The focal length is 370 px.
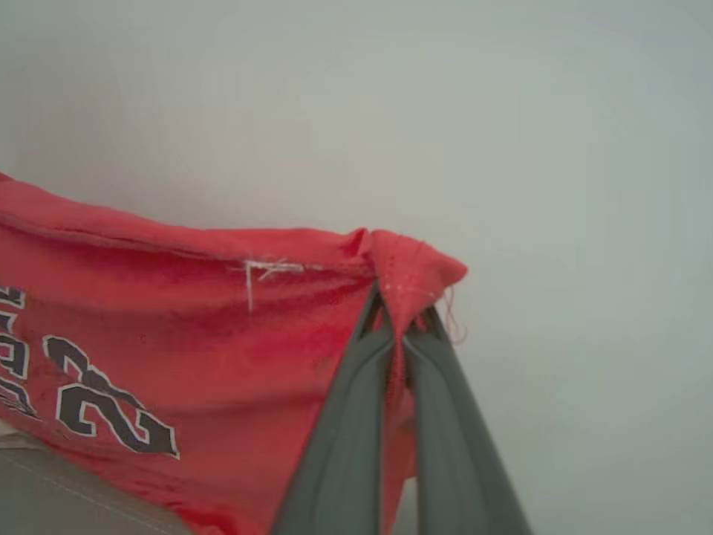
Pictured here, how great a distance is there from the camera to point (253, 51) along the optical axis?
0.24 meters

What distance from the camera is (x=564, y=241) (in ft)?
0.77

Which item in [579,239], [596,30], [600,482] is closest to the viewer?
[596,30]

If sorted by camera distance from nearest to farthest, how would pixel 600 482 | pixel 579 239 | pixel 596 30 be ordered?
pixel 596 30, pixel 579 239, pixel 600 482

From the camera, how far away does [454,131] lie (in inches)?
8.83

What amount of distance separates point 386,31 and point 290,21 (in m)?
0.06

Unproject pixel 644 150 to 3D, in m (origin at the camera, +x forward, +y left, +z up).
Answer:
(0.199, -0.173, 0.071)

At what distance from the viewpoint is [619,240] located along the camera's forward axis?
0.738 feet

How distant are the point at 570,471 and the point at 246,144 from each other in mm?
403

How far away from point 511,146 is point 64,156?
346 mm

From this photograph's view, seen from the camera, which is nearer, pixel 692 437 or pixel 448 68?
pixel 448 68

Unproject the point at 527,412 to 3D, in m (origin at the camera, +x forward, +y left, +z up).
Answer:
(0.308, -0.151, -0.129)

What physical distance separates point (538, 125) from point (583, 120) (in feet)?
0.08

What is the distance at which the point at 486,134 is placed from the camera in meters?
0.22

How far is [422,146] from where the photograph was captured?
0.23 metres

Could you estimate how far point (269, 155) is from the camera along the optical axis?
26.4 centimetres

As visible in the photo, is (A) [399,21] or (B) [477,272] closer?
(A) [399,21]

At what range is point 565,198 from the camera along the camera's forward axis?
0.733ft

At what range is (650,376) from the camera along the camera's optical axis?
0.858 feet

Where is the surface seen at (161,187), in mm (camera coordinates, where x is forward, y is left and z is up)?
(300, 152, 63)

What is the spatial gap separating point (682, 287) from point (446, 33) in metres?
0.23

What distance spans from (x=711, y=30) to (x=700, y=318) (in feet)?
0.61

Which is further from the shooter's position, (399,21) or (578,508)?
(578,508)
